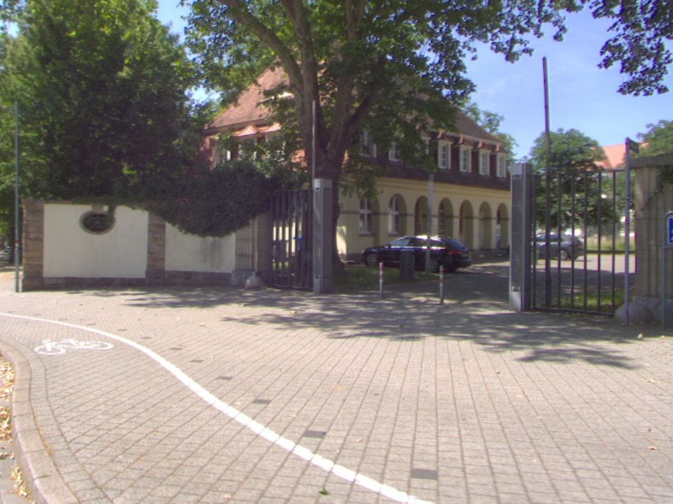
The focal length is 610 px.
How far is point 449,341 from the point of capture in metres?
9.50

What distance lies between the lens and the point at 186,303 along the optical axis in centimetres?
1419

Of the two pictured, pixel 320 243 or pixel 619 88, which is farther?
pixel 619 88

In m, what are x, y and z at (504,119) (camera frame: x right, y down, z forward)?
(13.33, -10.40, 51.89)

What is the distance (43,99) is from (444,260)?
16041 mm

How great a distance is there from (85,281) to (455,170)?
24.0 meters

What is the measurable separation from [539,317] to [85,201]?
13.6m

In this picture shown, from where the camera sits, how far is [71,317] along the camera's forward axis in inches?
453

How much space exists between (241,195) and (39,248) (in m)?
6.73

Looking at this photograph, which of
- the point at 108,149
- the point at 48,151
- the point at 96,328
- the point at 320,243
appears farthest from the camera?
the point at 108,149

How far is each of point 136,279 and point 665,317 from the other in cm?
1429

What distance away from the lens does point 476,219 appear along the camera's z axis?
127 feet

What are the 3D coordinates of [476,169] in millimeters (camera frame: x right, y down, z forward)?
(8434, -4893, 39209)

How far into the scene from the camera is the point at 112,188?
20.0 metres

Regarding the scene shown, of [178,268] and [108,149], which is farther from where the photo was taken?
[108,149]

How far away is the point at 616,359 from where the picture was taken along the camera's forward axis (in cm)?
816

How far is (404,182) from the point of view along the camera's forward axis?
31714 mm

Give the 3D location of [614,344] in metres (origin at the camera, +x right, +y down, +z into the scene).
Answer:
(3.92, 1.26, 9.55)

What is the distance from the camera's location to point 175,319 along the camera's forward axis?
11.3 meters

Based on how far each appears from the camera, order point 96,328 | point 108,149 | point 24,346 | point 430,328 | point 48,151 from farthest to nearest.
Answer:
1. point 108,149
2. point 48,151
3. point 430,328
4. point 96,328
5. point 24,346

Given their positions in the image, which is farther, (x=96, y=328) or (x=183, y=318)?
(x=183, y=318)

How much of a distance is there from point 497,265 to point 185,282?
1858 cm

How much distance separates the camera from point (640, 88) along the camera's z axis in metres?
19.8
